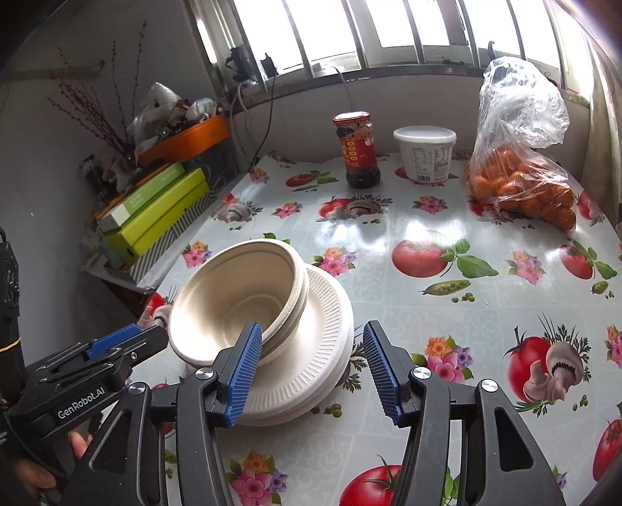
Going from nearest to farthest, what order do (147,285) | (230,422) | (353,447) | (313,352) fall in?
(230,422)
(353,447)
(313,352)
(147,285)

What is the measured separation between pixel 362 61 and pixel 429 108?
0.19m

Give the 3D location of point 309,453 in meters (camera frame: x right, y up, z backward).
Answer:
(-0.001, -0.146, -0.143)

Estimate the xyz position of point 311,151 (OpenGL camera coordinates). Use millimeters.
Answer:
(3, 306, -601)

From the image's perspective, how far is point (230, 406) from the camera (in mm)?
66

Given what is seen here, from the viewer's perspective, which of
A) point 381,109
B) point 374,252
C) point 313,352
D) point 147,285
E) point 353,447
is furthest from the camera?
point 381,109

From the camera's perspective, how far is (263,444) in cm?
15.5

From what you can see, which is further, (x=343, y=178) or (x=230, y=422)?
(x=343, y=178)

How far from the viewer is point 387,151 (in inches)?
20.75

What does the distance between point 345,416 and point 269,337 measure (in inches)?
3.67

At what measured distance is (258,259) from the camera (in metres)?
0.23

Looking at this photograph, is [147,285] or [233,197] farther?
[233,197]

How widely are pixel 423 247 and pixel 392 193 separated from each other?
0.490 ft

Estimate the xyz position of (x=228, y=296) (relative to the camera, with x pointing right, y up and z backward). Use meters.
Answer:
(-0.084, -0.033, -0.233)

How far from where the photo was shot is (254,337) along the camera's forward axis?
10.6cm

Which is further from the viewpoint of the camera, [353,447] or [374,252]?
[374,252]

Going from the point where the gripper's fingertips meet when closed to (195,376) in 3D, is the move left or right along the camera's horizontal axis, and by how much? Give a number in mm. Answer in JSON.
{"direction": "left", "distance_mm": 43}

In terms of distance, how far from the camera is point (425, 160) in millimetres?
342

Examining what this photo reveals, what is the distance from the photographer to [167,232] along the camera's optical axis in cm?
47.1

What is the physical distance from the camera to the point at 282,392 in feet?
0.53

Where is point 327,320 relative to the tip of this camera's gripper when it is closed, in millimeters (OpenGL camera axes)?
(13, -12, -75)

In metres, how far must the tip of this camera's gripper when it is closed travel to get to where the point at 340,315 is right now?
0.07

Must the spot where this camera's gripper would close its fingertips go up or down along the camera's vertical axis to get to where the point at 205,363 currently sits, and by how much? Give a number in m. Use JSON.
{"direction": "down", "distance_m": 0.030}

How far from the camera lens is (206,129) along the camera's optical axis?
1.699 feet

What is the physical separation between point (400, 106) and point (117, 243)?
723mm

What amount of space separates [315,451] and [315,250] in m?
0.24

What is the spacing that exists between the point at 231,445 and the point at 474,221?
0.39 m
